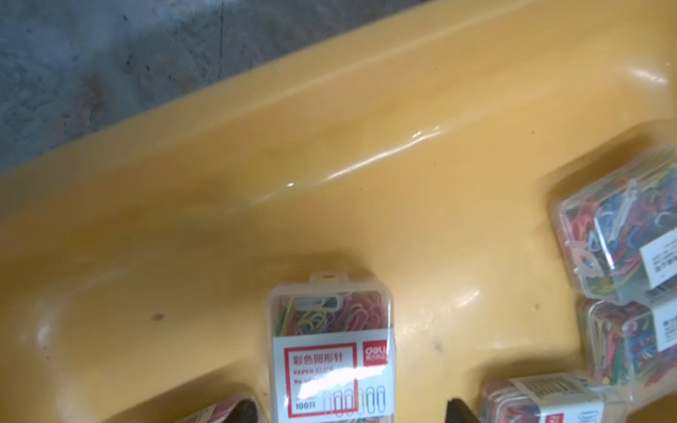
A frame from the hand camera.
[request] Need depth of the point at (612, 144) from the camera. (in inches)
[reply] Its depth is about 6.2 inches.
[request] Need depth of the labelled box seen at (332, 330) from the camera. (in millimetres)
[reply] Depth: 119 millimetres.
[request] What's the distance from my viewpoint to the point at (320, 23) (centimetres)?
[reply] I'd say 14.3 centimetres.
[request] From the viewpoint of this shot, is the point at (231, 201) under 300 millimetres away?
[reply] yes
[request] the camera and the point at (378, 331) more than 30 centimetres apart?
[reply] no
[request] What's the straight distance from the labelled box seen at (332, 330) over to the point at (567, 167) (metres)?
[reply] It's about 0.138 metres.
